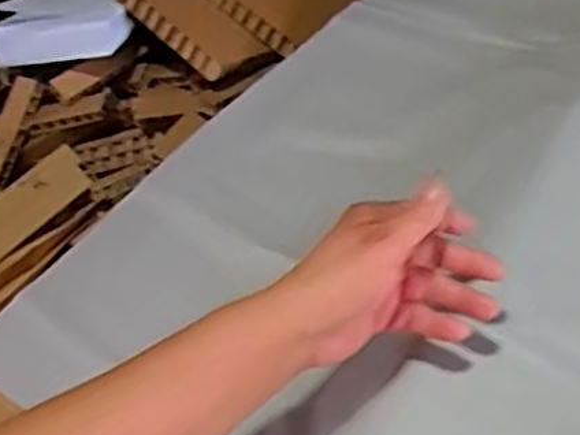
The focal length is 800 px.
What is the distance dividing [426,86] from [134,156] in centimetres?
34.4

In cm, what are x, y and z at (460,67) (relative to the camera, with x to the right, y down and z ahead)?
(16.7, -14.7, 76.4)

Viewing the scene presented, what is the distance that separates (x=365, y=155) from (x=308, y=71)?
11.8cm

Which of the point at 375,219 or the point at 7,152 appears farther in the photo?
the point at 7,152

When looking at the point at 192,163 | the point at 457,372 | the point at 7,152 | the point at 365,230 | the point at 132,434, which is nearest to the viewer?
the point at 132,434

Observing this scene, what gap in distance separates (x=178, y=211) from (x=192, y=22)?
262 mm

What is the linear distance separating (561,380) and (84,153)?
1.929 ft

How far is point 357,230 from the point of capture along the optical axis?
445 mm

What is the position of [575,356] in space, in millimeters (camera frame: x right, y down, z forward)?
(195, 95, 534)

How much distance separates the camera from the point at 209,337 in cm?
41.5

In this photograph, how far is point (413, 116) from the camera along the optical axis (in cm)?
77.4

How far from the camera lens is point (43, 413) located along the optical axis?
0.391 meters

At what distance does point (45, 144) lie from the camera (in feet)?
2.972

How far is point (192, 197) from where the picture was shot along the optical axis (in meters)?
0.747

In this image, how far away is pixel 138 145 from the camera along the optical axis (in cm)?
92.5

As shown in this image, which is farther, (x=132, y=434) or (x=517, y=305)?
(x=517, y=305)

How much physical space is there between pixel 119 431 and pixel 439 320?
0.205 meters

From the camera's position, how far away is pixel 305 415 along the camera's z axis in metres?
0.581

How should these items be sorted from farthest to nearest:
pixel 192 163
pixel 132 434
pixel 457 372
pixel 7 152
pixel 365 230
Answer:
pixel 7 152
pixel 192 163
pixel 457 372
pixel 365 230
pixel 132 434

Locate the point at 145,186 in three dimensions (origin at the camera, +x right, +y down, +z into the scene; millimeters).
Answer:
(-129, -29, 744)

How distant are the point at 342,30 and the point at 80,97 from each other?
0.306 meters

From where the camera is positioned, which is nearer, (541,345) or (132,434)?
(132,434)

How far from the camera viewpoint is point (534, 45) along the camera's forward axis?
29.40 inches
